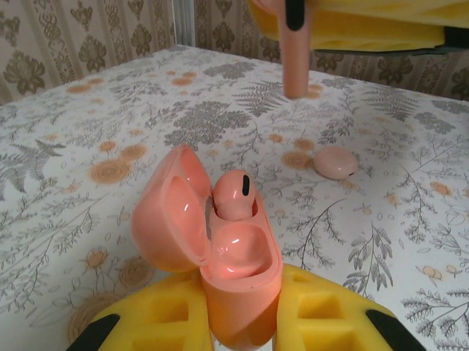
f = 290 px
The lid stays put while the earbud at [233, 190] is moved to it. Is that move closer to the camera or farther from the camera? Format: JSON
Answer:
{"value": "closer"}
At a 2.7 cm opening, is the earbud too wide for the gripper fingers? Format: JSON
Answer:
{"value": false}
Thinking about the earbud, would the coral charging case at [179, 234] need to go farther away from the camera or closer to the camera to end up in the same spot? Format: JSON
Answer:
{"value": "farther"}
